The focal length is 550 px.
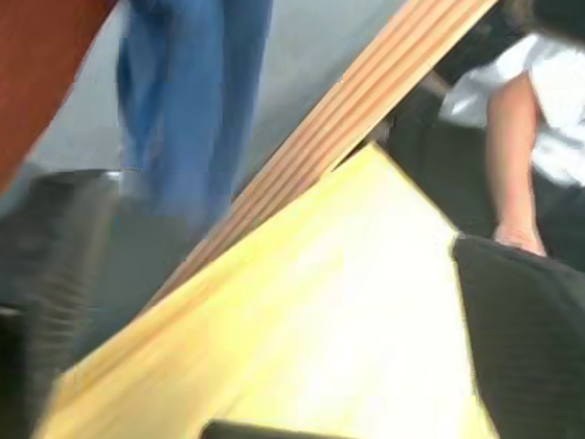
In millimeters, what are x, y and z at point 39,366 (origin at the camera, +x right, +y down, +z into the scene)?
(-31, 18, 67)

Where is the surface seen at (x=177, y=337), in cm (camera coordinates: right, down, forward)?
(-6.7, 6.8, 31.6)

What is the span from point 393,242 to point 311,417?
206mm

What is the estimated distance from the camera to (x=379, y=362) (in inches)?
14.78

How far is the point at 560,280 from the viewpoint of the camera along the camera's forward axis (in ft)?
0.282

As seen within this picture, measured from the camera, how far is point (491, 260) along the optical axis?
0.330ft

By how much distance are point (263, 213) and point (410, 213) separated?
5.58 inches

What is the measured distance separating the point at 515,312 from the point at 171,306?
26.6 centimetres

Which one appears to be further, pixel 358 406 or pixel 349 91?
pixel 349 91

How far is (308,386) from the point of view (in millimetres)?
335

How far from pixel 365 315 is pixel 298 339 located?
0.220 feet

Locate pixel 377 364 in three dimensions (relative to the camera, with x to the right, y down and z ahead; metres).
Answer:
(0.055, 0.096, 0.374)

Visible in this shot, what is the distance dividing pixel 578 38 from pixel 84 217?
0.292 ft

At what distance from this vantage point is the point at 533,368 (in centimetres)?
8.4

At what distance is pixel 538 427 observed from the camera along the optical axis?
82 millimetres

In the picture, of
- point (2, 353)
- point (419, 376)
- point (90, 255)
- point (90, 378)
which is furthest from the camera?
point (419, 376)

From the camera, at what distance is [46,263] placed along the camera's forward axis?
6.7 cm

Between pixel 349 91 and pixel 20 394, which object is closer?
pixel 20 394

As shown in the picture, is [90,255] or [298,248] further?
[298,248]

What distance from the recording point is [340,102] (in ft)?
1.579

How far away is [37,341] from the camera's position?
65 mm

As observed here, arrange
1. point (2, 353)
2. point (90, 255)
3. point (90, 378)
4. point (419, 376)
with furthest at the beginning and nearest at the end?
point (419, 376) > point (90, 378) > point (90, 255) > point (2, 353)

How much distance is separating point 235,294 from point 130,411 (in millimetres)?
107
